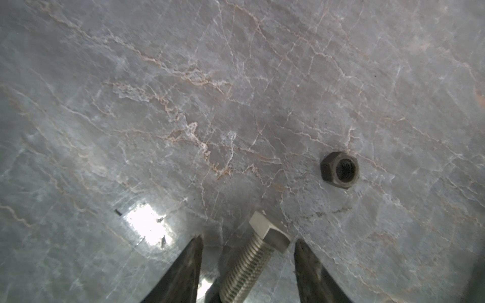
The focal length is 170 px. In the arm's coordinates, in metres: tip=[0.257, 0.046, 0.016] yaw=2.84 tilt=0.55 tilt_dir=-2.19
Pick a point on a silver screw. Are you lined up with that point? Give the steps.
Silver screw: pixel (252, 262)
Going straight down, the gripper lands at: (245, 245)
Error right in the image ≈ 0.003 m
Error up in the image ≈ -0.007 m
Image right, in the arm's axes = (cos(yaw), sin(yaw)) = (cos(2.84), sin(2.84)) = (-0.955, 0.297)
Image up, in the arm's axes = (-sin(yaw), cos(yaw)) = (-0.297, -0.955)
Move = error right * image right + error up * image up = 0.003 * (-0.955, 0.297) + (-0.007) * (-0.297, -0.955) = (-0.001, 0.008) m
Goal = tip + move = (0.257, 0.046) + (-0.001, 0.008) = (0.256, 0.054) m
Distance to move = sqrt((-0.001)^2 + 0.008^2) = 0.008 m
Lined up (within 0.02 m)? 0.008 < 0.02, so yes
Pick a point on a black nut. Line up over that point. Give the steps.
Black nut: pixel (339, 170)
Going straight down, the gripper lands at: (245, 245)
Error right in the image ≈ 0.067 m
Error up in the image ≈ 0.039 m
Image right, in the arm's axes = (cos(yaw), sin(yaw)) = (cos(2.84), sin(2.84)) = (-0.955, 0.297)
Image up, in the arm's axes = (-sin(yaw), cos(yaw)) = (-0.297, -0.955)
Move = error right * image right + error up * image up = 0.067 * (-0.955, 0.297) + 0.039 * (-0.297, -0.955) = (-0.076, -0.017) m
Goal = tip + move = (0.257, 0.046) + (-0.076, -0.017) = (0.181, 0.029) m
Distance to move = sqrt((-0.076)^2 + (-0.017)^2) = 0.078 m
Lined up to begin with (within 0.02 m)? 0.078 >= 0.02, so no
